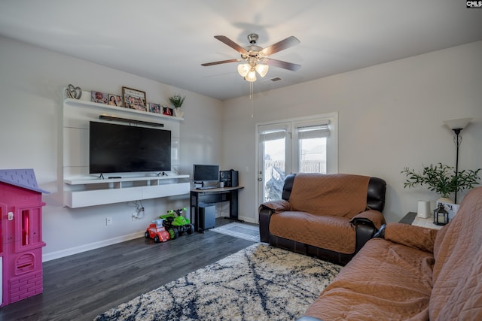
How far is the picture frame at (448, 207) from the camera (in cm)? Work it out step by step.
Endpoints: (435, 203), (458, 209)
Physical size ~ 24.0 cm
Apparent size = sqrt((458 - 435)**2 + (209 - 203)**2) = 24 px
Focal length ~ 230 px
Depth = focal length * physical size / apparent size = 230 * 24.0 / 24 = 230.0 cm
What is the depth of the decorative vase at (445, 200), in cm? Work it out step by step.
Endpoints: (437, 199), (453, 202)
Physical size ~ 18.0 cm
Apparent size = sqrt((453 - 437)**2 + (202 - 199)**2) = 16 px
Depth = focal length * physical size / apparent size = 230 * 18.0 / 16 = 258.8 cm
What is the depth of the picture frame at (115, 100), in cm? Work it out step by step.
Endpoints: (107, 100), (122, 100)
Physical size ~ 22.9 cm
Apparent size = 122 - 107 = 15 px
Depth = focal length * physical size / apparent size = 230 * 22.9 / 15 = 351.1 cm
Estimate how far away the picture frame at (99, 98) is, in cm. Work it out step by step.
Endpoints: (90, 95), (107, 98)
Physical size ~ 24.5 cm
Apparent size = sqrt((107 - 90)**2 + (98 - 95)**2) = 17 px
Depth = focal length * physical size / apparent size = 230 * 24.5 / 17 = 331.5 cm
